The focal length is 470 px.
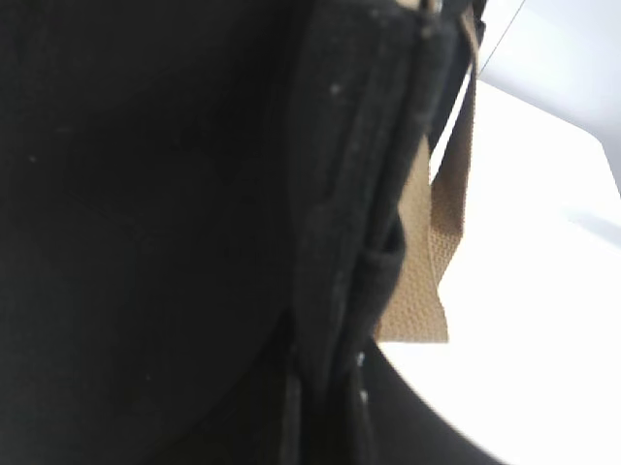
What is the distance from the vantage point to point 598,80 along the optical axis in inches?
26.25

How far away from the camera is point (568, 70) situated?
66.5 cm

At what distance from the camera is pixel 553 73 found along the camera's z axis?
668mm

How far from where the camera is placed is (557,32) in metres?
0.652

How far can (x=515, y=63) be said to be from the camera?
0.676 metres

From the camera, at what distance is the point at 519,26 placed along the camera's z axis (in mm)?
664
